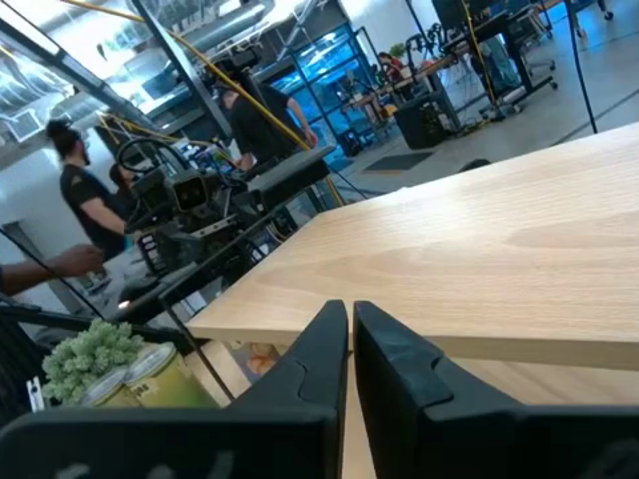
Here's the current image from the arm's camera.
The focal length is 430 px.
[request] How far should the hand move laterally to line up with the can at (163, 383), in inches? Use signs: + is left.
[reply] 7
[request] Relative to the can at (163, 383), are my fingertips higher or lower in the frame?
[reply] higher
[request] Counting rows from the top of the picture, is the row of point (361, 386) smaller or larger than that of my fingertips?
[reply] larger
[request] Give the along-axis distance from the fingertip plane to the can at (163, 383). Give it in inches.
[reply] 12
